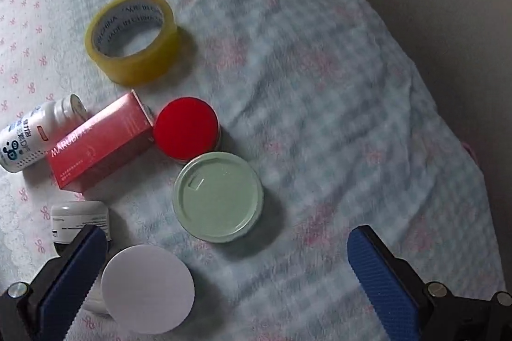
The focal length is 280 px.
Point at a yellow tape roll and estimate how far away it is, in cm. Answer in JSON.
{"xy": [132, 37], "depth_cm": 28.7}
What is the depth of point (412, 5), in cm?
35.2
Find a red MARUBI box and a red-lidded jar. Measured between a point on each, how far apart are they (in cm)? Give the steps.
Red MARUBI box: pixel (102, 146), depth ~ 22.2 cm
Red-lidded jar: pixel (186, 128), depth ~ 22.2 cm
Offset in the image plane ~ 7.3 cm
Depth offset = 22.2 - 22.2 = 0.0 cm
Total distance = sqrt(offset in the image plane**2 + depth offset**2) = sqrt(7.3**2 + 0.0**2) = 7.3 cm
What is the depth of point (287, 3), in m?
0.289
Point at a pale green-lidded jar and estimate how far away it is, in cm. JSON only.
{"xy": [218, 197], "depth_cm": 21.2}
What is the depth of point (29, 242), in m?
0.240
